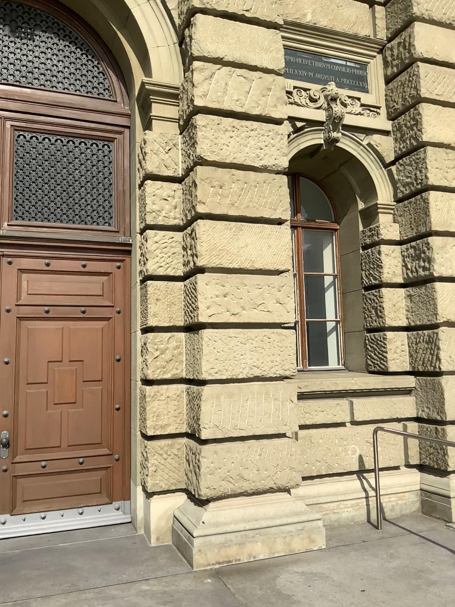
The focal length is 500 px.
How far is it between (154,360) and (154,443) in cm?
77

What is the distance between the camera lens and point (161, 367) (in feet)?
15.9

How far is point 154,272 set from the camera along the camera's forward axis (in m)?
4.91

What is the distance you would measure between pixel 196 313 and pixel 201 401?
0.78 metres

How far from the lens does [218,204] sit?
15.6 feet

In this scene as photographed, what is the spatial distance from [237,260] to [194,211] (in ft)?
2.00

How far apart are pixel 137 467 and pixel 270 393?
4.72 feet

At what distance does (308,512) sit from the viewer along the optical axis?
14.9 feet

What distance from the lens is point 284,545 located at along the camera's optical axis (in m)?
4.34

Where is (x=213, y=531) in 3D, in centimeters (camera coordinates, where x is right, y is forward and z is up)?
(-11, 412, -191)

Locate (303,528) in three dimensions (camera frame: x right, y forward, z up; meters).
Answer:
(0.68, 4.44, -2.04)

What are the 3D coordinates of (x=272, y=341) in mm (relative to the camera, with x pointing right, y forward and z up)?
(427, 4688, -413)

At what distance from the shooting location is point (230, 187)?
4.80 metres

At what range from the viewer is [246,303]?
466 cm

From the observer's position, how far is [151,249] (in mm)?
4961

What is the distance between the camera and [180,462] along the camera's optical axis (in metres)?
4.70
